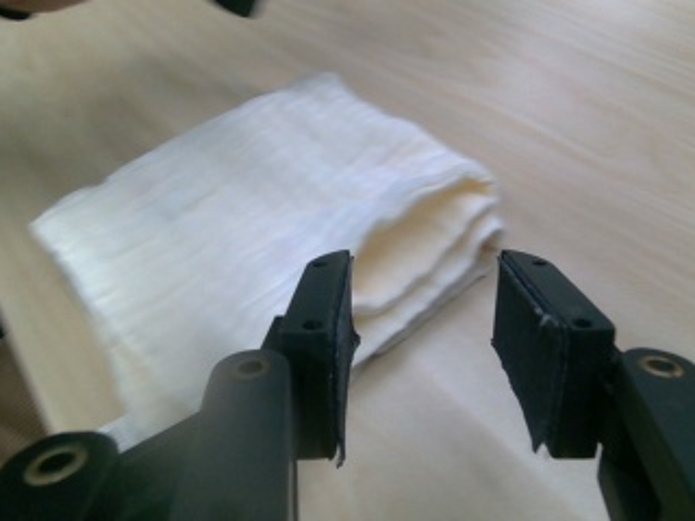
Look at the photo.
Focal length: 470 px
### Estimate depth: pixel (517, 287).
Roughly 86 mm.

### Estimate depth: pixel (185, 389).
Roughly 168 mm.

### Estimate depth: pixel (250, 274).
Roughly 182 mm.

